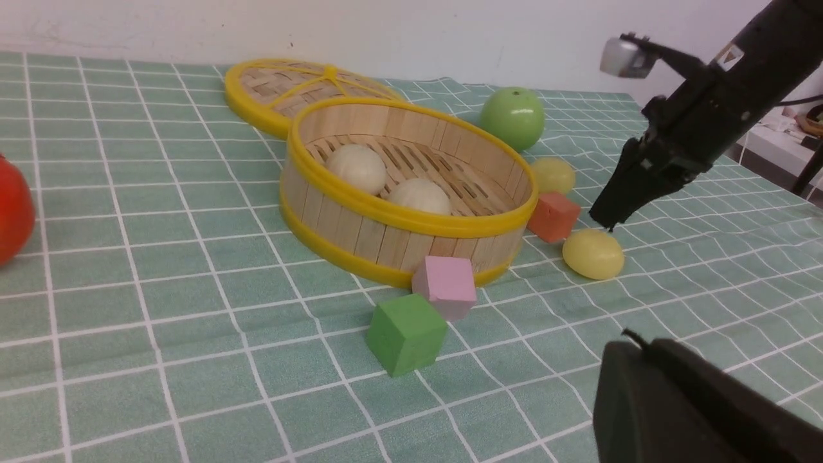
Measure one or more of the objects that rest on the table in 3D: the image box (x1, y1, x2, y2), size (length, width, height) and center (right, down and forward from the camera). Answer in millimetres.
green cube: [366, 294, 448, 377]; [35, 35, 33]; [-4, 68, 367] mm

